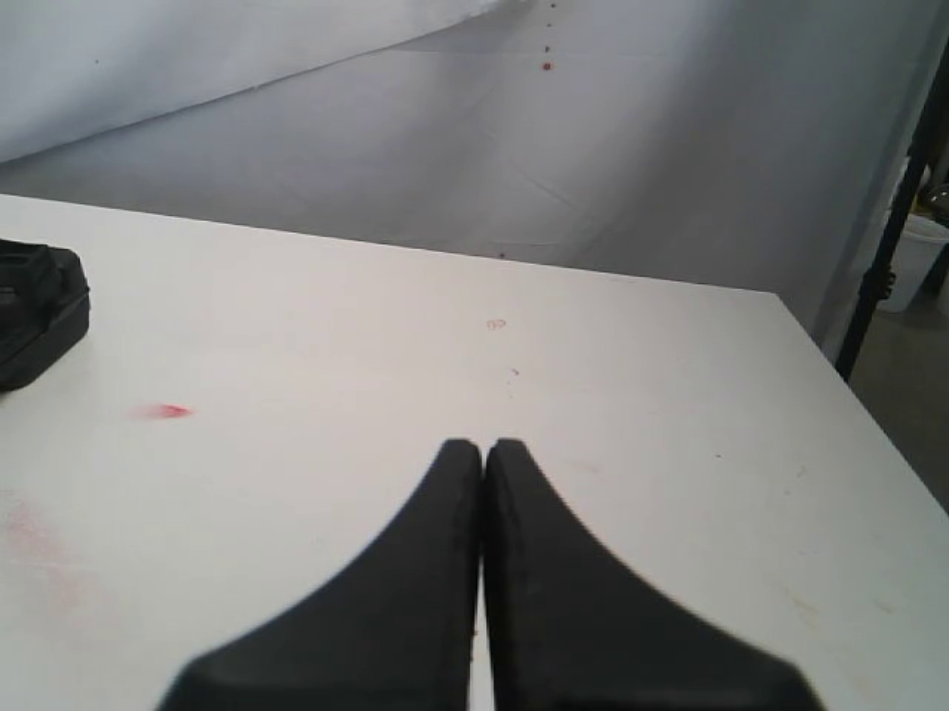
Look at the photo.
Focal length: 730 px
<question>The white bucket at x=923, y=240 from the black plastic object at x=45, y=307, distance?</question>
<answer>Around 268.2 cm, point to point.</answer>
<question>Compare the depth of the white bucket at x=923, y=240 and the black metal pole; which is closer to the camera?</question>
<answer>The black metal pole, I think.</answer>
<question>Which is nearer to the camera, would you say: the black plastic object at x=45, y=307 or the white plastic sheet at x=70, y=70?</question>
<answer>The black plastic object is nearer.</answer>
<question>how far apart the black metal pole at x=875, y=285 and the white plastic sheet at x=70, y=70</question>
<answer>My estimate is 104.9 cm.</answer>
